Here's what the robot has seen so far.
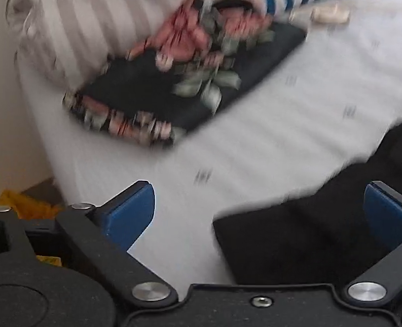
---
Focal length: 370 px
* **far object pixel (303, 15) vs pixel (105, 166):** pixel (303, 15)
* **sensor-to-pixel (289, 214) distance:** 0.21 meters
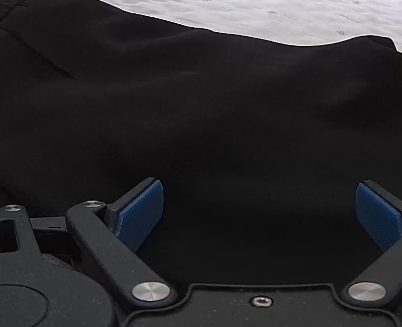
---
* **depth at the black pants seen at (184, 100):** 0.21 meters
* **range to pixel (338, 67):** 0.26 meters
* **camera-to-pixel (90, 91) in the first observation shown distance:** 0.38 meters
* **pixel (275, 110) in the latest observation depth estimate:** 0.22 meters
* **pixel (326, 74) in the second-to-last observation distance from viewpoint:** 0.40 meters
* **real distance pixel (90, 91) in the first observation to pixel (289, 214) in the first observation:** 0.26 meters
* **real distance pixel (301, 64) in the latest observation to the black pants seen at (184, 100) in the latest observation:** 0.10 meters
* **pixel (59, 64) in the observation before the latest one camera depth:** 0.45 meters
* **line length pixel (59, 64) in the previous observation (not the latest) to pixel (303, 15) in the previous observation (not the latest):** 0.41 meters
